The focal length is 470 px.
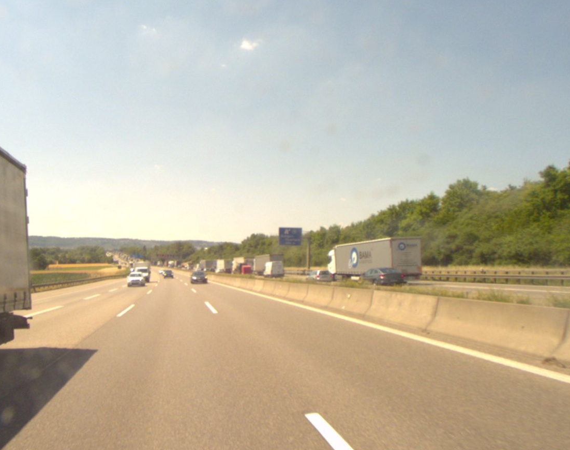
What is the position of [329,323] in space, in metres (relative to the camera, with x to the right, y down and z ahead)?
(1.16, 2.92, 14.25)

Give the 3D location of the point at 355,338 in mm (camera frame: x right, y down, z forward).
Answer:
(1487, 2626, 11161)

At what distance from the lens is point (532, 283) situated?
39605 mm

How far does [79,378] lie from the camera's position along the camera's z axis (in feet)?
22.4

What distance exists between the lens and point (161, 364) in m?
7.98

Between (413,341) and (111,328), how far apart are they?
8212 millimetres

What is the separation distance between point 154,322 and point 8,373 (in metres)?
7.61

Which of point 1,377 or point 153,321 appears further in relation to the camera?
point 153,321

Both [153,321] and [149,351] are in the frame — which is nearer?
[149,351]

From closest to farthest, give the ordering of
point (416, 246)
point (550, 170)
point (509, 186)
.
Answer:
point (416, 246), point (550, 170), point (509, 186)

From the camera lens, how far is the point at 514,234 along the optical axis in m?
59.7

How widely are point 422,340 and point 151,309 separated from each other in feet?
41.1

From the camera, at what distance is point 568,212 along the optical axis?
5577 centimetres

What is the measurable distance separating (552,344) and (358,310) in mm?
7551

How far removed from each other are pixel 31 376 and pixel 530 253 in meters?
52.7

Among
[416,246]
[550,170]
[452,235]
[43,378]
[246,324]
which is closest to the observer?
[43,378]

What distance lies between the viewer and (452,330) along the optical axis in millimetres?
10479

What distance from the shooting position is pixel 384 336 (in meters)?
11.2

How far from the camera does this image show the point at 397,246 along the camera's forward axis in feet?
137

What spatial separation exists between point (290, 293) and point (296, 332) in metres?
12.0

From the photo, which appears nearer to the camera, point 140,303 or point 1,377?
point 1,377

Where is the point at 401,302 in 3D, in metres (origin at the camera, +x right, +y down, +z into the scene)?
(2.82, 2.06, 12.93)

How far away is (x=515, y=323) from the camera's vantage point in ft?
29.3
